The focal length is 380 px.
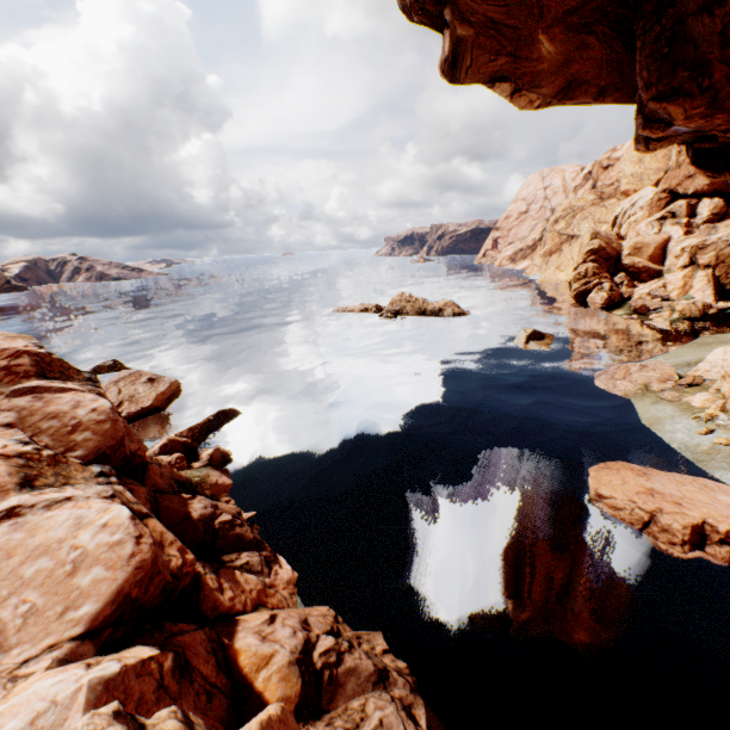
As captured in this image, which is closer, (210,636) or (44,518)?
(44,518)

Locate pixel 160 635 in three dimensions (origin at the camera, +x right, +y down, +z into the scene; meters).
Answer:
(-2.96, 3.92, 5.53)

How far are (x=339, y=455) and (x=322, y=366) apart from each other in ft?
41.1

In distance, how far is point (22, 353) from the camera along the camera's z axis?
9.51 metres

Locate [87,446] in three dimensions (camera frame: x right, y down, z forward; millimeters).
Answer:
(-6163, 1823, 8503)

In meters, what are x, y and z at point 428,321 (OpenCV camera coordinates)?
(6.89, -4.66, 41.14)

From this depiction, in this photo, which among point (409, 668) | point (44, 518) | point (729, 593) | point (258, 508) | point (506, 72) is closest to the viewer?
point (44, 518)

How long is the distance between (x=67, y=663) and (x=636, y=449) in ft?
59.1

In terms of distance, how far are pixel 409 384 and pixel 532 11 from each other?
1904 centimetres

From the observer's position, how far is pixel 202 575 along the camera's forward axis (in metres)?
8.03

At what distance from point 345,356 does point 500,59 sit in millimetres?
20379

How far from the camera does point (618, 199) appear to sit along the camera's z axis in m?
69.6

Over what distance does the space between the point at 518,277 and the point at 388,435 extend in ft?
231

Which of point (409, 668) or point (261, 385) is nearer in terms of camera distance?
point (409, 668)

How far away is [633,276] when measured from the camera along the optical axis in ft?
139

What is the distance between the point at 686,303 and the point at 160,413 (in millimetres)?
44110

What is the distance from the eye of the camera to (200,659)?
5.66 m

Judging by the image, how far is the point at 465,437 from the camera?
16967mm

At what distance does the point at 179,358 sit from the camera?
3227 cm

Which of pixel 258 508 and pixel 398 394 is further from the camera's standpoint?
pixel 398 394

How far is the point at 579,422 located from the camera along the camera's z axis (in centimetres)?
1762

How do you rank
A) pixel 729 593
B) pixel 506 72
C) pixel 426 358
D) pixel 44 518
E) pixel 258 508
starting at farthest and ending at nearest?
pixel 426 358
pixel 506 72
pixel 258 508
pixel 729 593
pixel 44 518

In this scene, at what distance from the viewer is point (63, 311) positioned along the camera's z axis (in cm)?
6480
